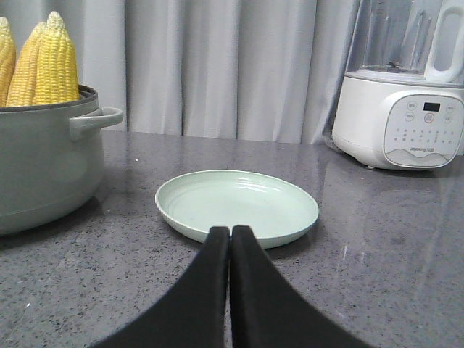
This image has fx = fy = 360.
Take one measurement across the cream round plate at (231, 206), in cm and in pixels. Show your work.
Physical span ≈ 19.0 cm
Edge pixels: (155, 199), (318, 216)
Span in the image = √((318 - 155)² + (216 - 199)²) = 164 px
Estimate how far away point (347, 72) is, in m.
0.766
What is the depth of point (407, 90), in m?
0.624
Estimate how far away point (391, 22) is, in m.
0.713
